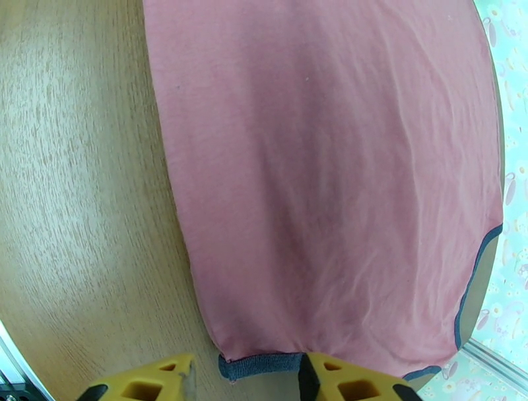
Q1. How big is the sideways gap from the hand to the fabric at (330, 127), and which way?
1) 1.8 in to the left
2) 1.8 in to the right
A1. 2) 1.8 in to the right

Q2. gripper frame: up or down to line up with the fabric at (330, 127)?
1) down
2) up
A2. 2) up

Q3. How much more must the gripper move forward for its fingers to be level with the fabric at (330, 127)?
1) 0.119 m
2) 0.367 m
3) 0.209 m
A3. 1) 0.119 m

